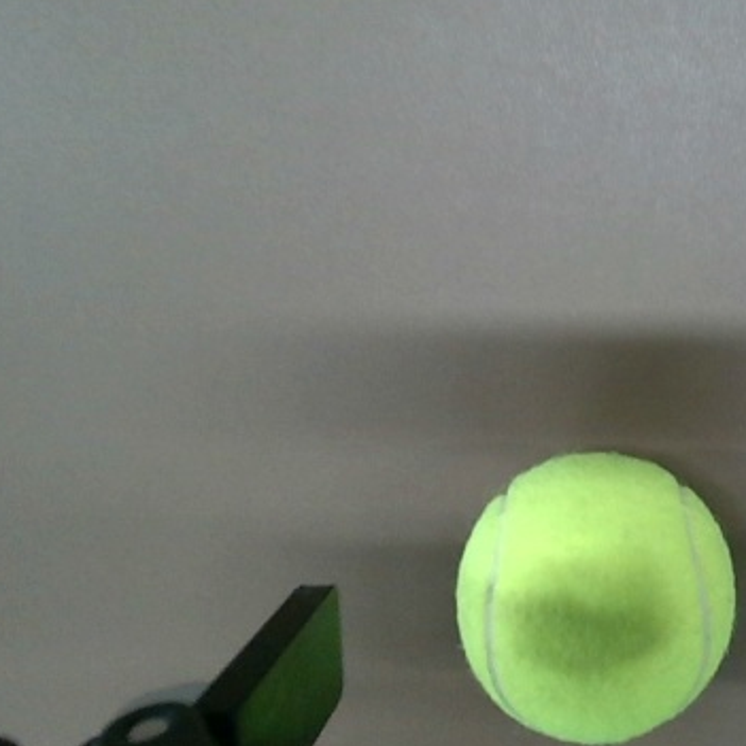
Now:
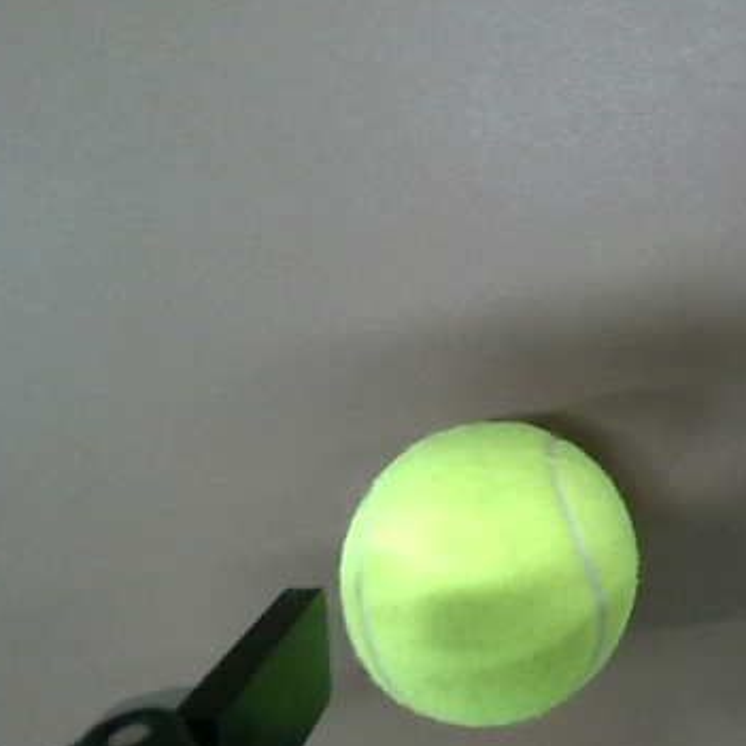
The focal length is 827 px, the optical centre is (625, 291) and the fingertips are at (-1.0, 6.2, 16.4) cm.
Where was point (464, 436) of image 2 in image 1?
[606, 468]
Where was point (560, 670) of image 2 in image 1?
[662, 706]
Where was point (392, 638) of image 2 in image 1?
[517, 651]
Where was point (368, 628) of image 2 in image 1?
[493, 636]
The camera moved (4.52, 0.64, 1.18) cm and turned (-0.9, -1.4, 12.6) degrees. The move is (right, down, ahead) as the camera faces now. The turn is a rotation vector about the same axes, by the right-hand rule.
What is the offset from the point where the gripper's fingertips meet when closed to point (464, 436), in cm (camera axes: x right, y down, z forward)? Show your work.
Match in image 1: (606, 468)
Lens distortion: small
Corrected for the turn = (606, 468) rotated by (0.9, 1.4, -12.6) degrees = (664, 452)
Disparity in x = 664 - 464 = 200 px
Pixels from centre = 664 - 625 = 39 px
Depth = (focal length · move right - pixels from centre · move ahead) / disparity = (827 · 4.52 - 39 · 1.18) / 200 = (3738.04 - 46.02) / 200 = 3692.02 / 200 = 18.5 cm
Right of the camera = (x - centre x) · depth / focal length = (464 - 625) · 18.5 / 827 = -3.6 cm
Down from the camera = (y - centre y) · depth / focal length = (436 - 291) · 18.5 / 827 = 3.2 cm
From the fingertips = (right, down, depth) - fingertips = (-3.6, 3.2, 18.5) - (-1.0, 6.2, 16.4) = (-2.6, -3.0, 2.1) cm
Is that point where the fingertips would close? no
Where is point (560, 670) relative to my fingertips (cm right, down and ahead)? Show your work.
Match in image 1: (662, 706)
Lens distortion: small
Corrected for the turn = (662, 706) rotated by (0.9, 1.4, -12.6) degrees = (770, 671)
Disparity in x = 770 - 560 = 210 px
Pixels from centre = 770 - 625 = 145 px
Depth = (focal length · move right - pixels from centre · move ahead) / disparity = (827 · 4.52 - 145 · 1.18) / 210 = (3738.04 - 171.1) / 210 = 3566.94 / 210 = 17.0 cm
Right of the camera = (x - centre x) · depth / focal length = (560 - 625) · 17.0 / 827 = -1.3 cm
Down from the camera = (y - centre y) · depth / focal length = (670 - 291) · 17.0 / 827 = 7.8 cm
From the fingertips = (right, down, depth) - fingertips = (-1.3, 7.8, 17.0) - (-1.0, 6.2, 16.4) = (-0.3, 1.6, 0.6) cm
Is that point where the fingertips would close? maybe
